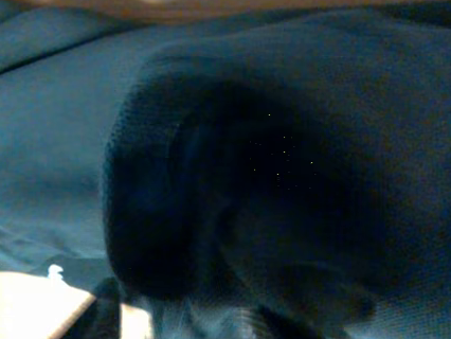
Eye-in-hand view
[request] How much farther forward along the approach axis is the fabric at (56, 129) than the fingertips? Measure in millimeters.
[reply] 61
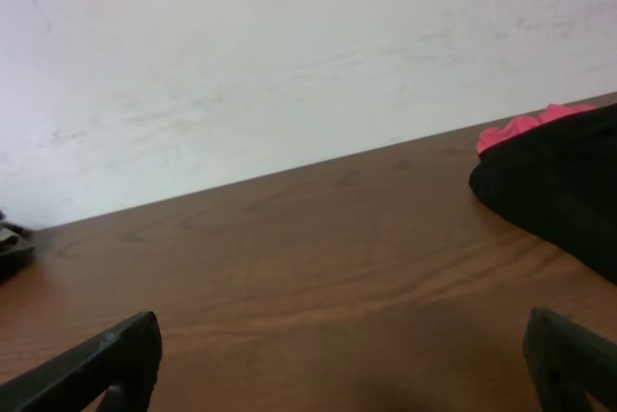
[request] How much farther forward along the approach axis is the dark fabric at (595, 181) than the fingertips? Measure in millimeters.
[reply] 274
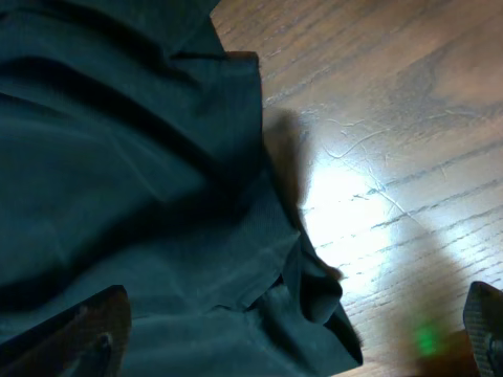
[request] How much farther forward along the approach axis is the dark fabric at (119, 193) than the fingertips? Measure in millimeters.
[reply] 120
